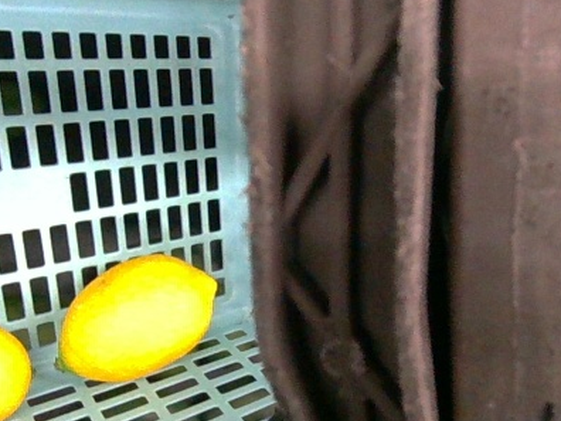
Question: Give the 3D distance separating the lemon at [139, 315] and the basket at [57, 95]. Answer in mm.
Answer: Close to 122 mm.

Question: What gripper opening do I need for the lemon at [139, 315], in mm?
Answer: It measures about 76 mm.

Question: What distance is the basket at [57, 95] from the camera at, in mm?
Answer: Approximately 292 mm.

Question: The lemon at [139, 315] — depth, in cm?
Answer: Its depth is about 29.0 cm.

